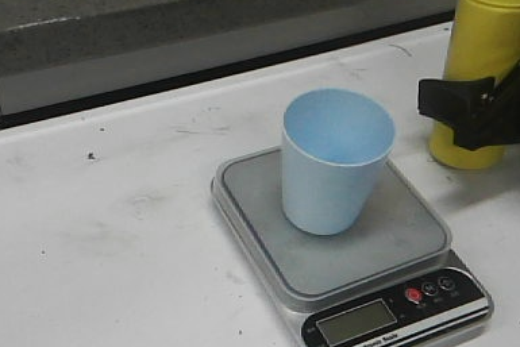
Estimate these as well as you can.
Query: Measured horizontally, which is nearer the right border of the photo: the bottle at pixel (490,41) or the cup?
Result: the bottle
Query: Reading the scene right to left like a line of text, which comes first, the bottle at pixel (490,41) or the cup?
Result: the bottle
Query: Trimming one side off the image so that the scale at pixel (382,292) stays in, which side goes, the right or left?
Result: left
